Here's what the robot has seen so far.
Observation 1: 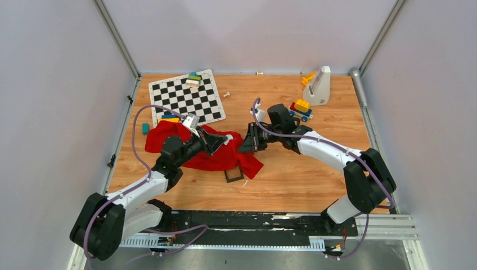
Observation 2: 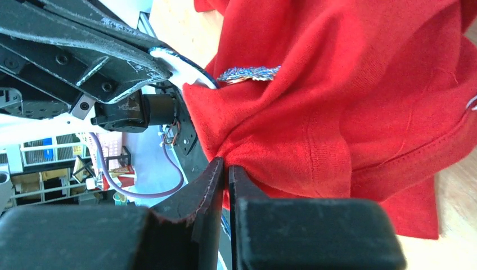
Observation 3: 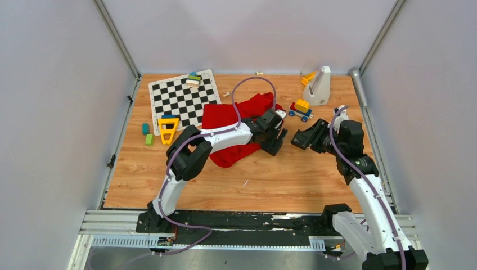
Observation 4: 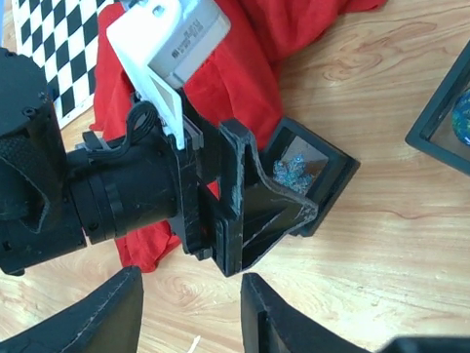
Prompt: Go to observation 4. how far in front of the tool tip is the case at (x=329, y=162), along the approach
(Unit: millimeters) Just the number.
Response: 150

